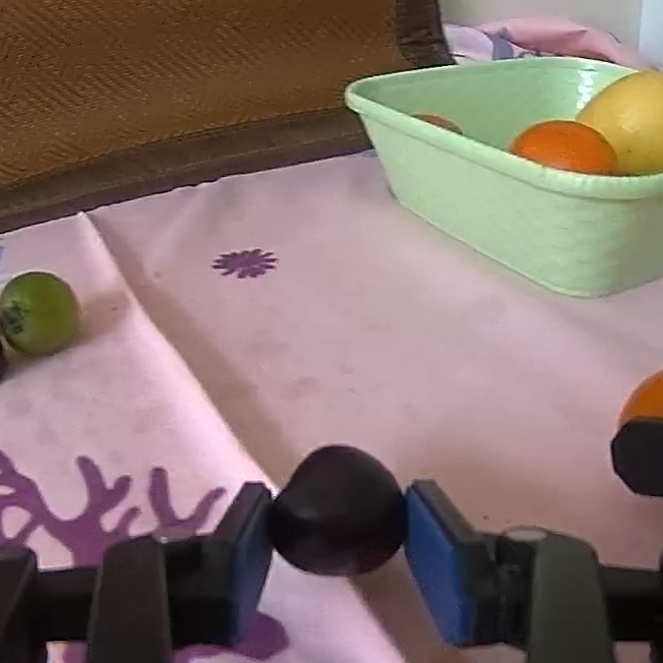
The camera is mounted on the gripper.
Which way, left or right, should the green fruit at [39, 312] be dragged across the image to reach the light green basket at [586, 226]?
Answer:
right
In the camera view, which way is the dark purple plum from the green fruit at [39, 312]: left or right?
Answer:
right
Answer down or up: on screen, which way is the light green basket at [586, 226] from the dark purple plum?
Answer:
up
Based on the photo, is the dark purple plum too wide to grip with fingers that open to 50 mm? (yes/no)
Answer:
no
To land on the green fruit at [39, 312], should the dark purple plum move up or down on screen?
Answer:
up
